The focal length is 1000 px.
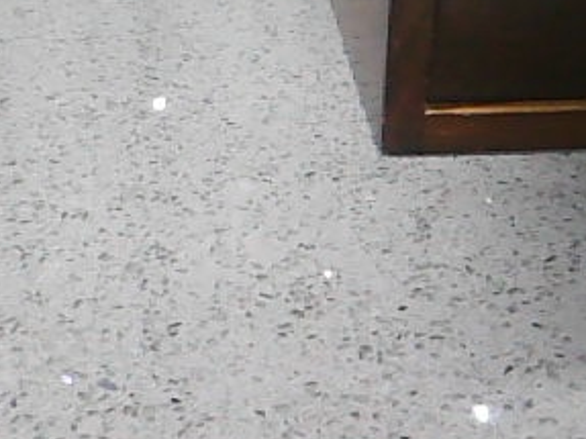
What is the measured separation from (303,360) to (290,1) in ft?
0.718

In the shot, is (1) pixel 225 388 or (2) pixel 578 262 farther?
(2) pixel 578 262

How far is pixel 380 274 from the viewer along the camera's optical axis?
244 mm

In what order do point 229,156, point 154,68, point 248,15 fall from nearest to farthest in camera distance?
point 229,156, point 154,68, point 248,15

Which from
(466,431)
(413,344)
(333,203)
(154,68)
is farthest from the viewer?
(154,68)

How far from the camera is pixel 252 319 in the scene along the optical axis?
22.9cm

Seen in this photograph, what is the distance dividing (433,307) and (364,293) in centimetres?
1.7

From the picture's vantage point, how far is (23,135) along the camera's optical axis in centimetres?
30.6

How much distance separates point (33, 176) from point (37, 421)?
0.100 metres

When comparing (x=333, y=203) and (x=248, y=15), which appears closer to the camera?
(x=333, y=203)

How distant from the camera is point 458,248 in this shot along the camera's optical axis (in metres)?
0.253

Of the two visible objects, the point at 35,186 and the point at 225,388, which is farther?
the point at 35,186

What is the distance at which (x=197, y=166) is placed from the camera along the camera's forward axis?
28.9 centimetres

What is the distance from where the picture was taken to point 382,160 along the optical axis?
0.958 ft

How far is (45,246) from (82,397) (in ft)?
0.192

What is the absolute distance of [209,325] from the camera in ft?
0.746

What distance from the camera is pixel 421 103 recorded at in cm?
28.3

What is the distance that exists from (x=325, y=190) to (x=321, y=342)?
6.5 cm

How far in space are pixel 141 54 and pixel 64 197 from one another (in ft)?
0.321

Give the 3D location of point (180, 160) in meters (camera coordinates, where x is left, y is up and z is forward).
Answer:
(0.032, 0.017, 0.292)

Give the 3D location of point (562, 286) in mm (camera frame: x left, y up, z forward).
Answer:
(-64, -16, 239)

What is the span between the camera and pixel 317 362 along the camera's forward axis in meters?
0.217

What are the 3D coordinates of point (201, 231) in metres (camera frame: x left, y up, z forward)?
(0.024, -0.003, 0.260)
